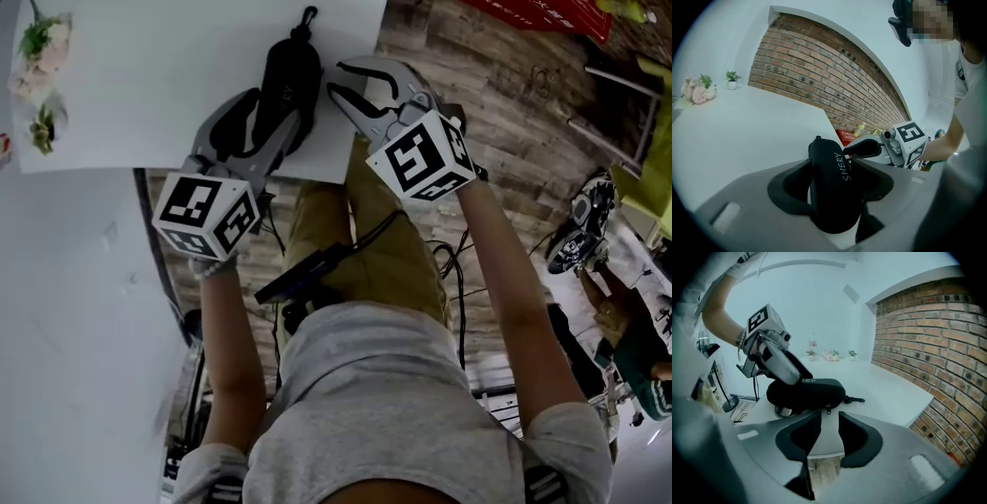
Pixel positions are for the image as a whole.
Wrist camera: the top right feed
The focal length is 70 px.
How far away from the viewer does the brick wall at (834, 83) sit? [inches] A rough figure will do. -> Around 26 in.
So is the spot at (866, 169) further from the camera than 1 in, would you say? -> Yes.
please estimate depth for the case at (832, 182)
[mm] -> Around 77 mm.
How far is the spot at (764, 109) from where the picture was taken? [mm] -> Around 218 mm.
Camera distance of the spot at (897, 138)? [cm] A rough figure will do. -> Around 13 cm.
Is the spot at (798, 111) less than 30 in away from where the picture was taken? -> Yes.
